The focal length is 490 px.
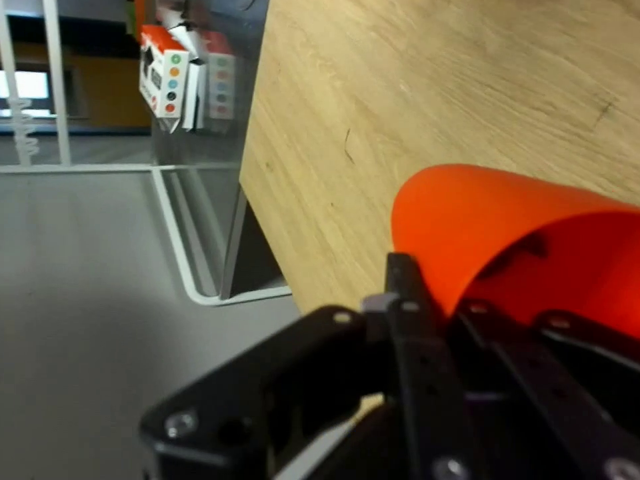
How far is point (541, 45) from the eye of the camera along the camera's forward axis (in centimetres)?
31.6

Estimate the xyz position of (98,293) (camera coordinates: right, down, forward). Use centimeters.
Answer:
(-57.0, 13.6, 125.2)

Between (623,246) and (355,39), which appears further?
(355,39)

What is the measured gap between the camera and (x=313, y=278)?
2.121ft

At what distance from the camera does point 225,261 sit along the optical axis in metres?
1.111

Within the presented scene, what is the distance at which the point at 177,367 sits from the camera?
114.3 cm

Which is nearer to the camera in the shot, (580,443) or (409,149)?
(580,443)

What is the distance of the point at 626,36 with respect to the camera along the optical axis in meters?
0.269

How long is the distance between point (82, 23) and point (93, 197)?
1152 millimetres

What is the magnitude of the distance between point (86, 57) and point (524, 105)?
2393mm

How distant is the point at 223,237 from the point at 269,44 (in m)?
0.497

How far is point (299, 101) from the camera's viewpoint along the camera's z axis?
63.8 centimetres

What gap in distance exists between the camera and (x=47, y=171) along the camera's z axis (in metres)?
1.575

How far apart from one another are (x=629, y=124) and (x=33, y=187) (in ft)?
5.365

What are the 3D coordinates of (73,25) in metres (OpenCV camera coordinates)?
(-1.113, -0.969, 2.206)

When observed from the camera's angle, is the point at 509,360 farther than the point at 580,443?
Yes

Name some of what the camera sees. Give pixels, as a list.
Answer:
- orange cup [460, 206]

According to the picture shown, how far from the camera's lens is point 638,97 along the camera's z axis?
26.7 cm
